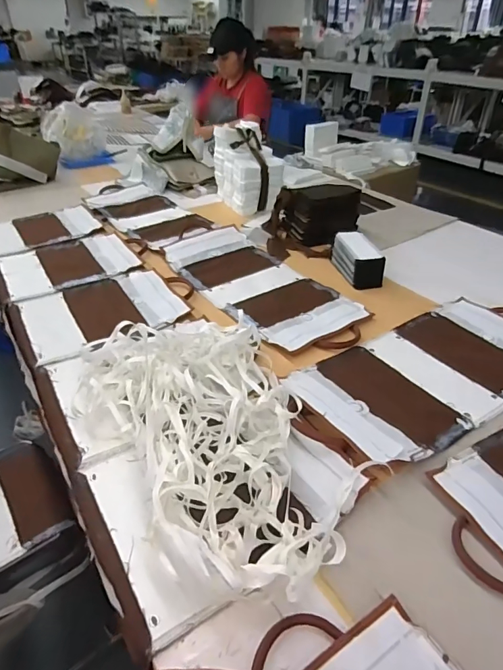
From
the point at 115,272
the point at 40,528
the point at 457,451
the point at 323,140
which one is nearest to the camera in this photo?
the point at 457,451

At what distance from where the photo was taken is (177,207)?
144.4 centimetres

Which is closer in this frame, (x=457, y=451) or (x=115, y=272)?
(x=457, y=451)

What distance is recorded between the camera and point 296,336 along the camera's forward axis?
830 mm

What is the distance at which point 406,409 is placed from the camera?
698 mm

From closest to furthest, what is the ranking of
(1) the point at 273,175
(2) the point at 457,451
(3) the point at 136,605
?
(3) the point at 136,605 → (2) the point at 457,451 → (1) the point at 273,175

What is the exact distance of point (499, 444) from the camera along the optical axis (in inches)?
24.86

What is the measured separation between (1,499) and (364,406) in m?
0.744

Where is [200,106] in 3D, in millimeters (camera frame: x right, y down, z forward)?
(-291, -1297, 2454)

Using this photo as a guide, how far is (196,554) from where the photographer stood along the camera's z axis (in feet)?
1.382

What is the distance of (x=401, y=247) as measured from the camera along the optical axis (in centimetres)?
120.1

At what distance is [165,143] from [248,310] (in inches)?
37.63

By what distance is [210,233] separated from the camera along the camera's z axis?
3.885ft

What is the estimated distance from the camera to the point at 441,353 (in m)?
0.823

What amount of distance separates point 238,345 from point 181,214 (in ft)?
2.696

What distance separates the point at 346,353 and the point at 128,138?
7.211 feet

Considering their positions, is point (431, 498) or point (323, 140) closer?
point (431, 498)

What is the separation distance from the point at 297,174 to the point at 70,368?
4.123 ft

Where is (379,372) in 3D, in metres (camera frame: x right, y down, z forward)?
(0.227, 0.066, 0.771)

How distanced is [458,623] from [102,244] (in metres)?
1.092

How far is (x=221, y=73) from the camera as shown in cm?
218.5

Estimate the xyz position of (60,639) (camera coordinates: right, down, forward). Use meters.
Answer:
(-0.464, 0.741, 1.052)

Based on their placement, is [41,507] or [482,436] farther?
[41,507]
